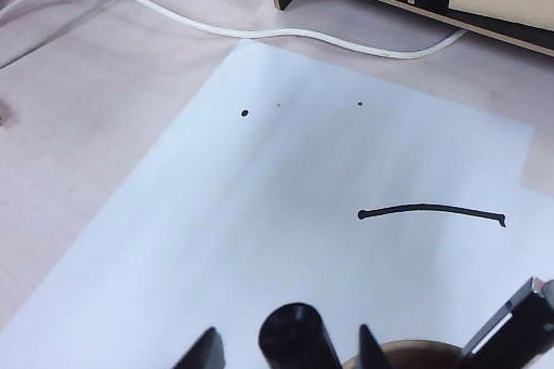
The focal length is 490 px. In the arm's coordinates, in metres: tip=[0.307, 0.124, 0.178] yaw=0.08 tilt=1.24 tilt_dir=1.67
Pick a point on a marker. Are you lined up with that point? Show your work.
Marker: at (301, 354)
Where the gripper would land if lowered vertically: (301, 357)
Offset right in the image: about 0.000 m
Offset up in the image: about 0.001 m
Image right, in the arm's axes = (cos(yaw), sin(yaw)) = (cos(0.08), sin(0.08)) = (0.997, 0.080)
Image up, in the arm's axes = (-sin(yaw), cos(yaw)) = (-0.080, 0.997)
Move = offset right * image right + offset up * image up = 0.000 * (0.997, 0.080) + 0.001 * (-0.080, 0.997) = (0.000, 0.001) m
Goal = tip + move = (0.307, 0.124) + (0.000, 0.001) = (0.307, 0.125) m
Distance to move = sqrt(0.000^2 + 0.001^2) = 0.001 m
Lined up (within 0.02 m)? 0.001 < 0.02, so yes
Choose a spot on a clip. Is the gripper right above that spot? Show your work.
Clip: at (516, 302)
Where the gripper would land if lowered vertically: (301, 357)
Offset right in the image: about 0.050 m
Offset up in the image: about 0.015 m
Image right, in the arm's axes = (cos(yaw), sin(yaw)) = (cos(0.08), sin(0.08)) = (0.997, 0.080)
Image up, in the arm's axes = (-sin(yaw), cos(yaw)) = (-0.080, 0.997)
Move = offset right * image right + offset up * image up = 0.050 * (0.997, 0.080) + 0.015 * (-0.080, 0.997) = (0.049, 0.019) m
Goal = tip + move = (0.307, 0.124) + (0.049, 0.019) = (0.356, 0.143) m
Distance to move = sqrt(0.049^2 + 0.019^2) = 0.053 m
Lined up (within 0.02 m)? 0.053 >= 0.02, so no
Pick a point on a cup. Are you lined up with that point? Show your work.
Cup: at (419, 359)
Where the gripper would land if lowered vertically: (301, 357)
Offset right in the image: about 0.030 m
Offset up in the image: about 0.013 m
Image right, in the arm's axes = (cos(yaw), sin(yaw)) = (cos(0.08), sin(0.08)) = (0.997, 0.080)
Image up, in the arm's axes = (-sin(yaw), cos(yaw)) = (-0.080, 0.997)
Move = offset right * image right + offset up * image up = 0.030 * (0.997, 0.080) + 0.013 * (-0.080, 0.997) = (0.029, 0.015) m
Goal = tip + move = (0.307, 0.124) + (0.029, 0.015) = (0.336, 0.139) m
Distance to move = sqrt(0.029^2 + 0.015^2) = 0.033 m
Lined up (within 0.02 m)? 0.033 >= 0.02, so no
